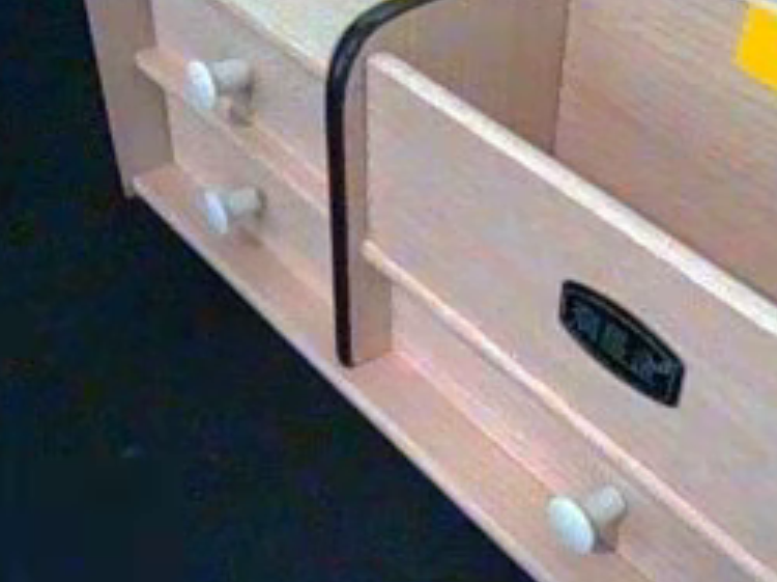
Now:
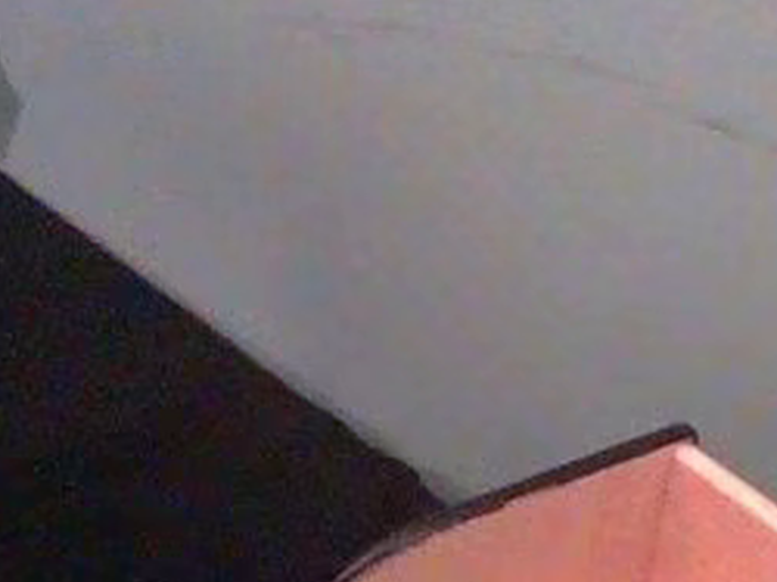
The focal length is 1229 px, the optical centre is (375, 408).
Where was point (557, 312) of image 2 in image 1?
out of view
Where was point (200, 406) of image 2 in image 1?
out of view
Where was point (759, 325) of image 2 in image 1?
out of view
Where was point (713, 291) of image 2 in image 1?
out of view
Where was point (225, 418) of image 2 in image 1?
out of view
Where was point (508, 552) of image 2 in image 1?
out of view
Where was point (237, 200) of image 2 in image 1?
out of view
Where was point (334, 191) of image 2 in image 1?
out of view
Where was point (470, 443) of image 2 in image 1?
out of view
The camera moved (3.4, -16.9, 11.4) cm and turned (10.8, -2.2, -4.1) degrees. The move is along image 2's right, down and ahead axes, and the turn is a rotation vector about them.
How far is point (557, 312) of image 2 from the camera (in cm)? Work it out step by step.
Match in image 1: out of view, so can't triangulate
Depth by eye: about 39.6 cm
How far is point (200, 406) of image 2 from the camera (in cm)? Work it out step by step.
Match in image 1: out of view, so can't triangulate
Depth by eye: about 52.8 cm
